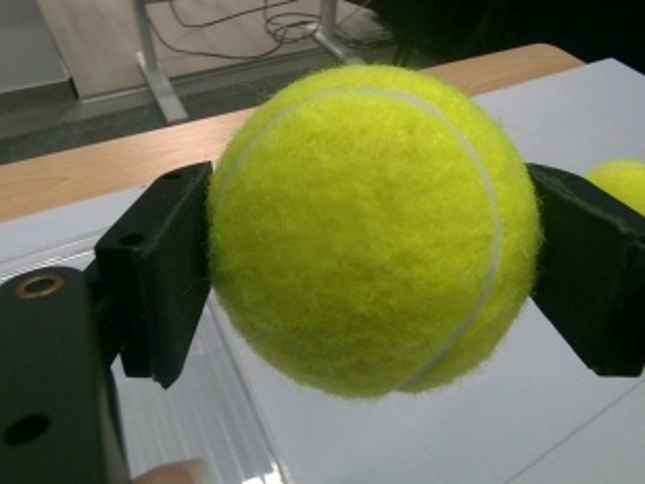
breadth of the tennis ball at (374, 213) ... 6.7 cm.
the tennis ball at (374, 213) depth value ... 7.9 cm.
